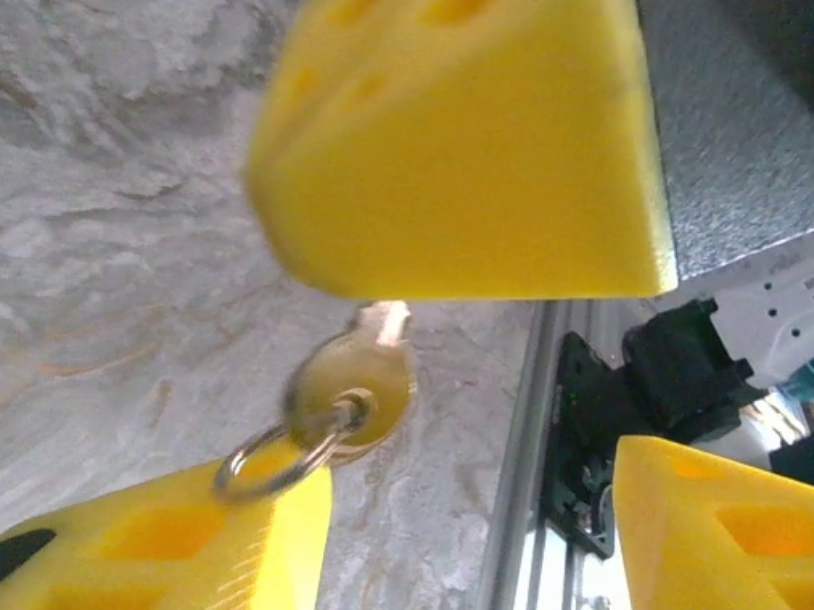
The gripper is lined up with the key @ [353, 385] once it moves 0.5 in to the left and 1.0 in up.
The key @ [353, 385] lies at roughly 2.8 in from the camera.
